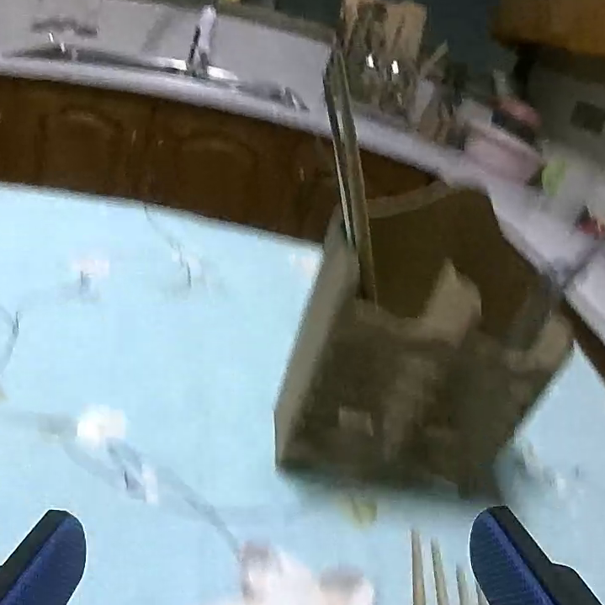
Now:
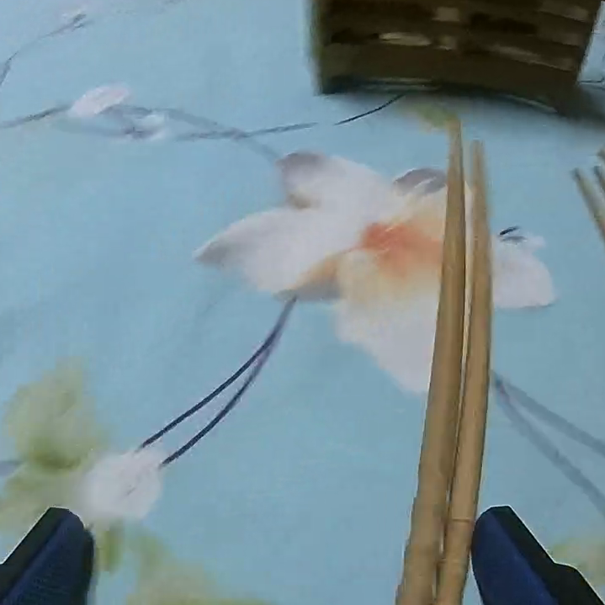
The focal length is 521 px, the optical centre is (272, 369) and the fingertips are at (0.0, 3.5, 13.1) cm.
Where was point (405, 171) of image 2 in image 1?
[328, 565]
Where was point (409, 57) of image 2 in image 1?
[354, 454]
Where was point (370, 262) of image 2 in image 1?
out of view
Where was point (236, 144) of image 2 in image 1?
[209, 526]
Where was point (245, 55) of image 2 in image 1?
[225, 402]
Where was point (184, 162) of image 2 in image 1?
[168, 534]
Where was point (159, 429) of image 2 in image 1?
out of view
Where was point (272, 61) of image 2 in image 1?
[245, 415]
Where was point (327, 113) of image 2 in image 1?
[280, 493]
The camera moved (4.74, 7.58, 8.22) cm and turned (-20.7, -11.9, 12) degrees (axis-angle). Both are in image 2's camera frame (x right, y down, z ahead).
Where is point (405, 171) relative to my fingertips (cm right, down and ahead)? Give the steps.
Same point in image 1: (328, 565)
Lens distortion: too large to triangulate
Depth ≈ 19.6 cm
Right of the camera ≈ 5.4 cm
Down from the camera ≈ -8.0 cm
Offset = (right, down, depth) - fingertips = (5.4, -8.0, 19.6) - (0.0, 3.5, 13.1) = (5.4, -11.5, 6.5) cm
If I closed now, would that point be between the fingertips? no
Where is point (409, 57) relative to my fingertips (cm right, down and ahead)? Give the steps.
Same point in image 1: (354, 454)
Lens distortion: too large to triangulate
Depth ≈ 21.4 cm
Right of the camera ≈ 6.7 cm
Down from the camera ≈ -15.2 cm
Offset = (right, down, depth) - fingertips = (6.7, -15.2, 21.4) - (0.0, 3.5, 13.1) = (6.7, -18.7, 8.3) cm
If I closed now, would that point be between the fingertips? no
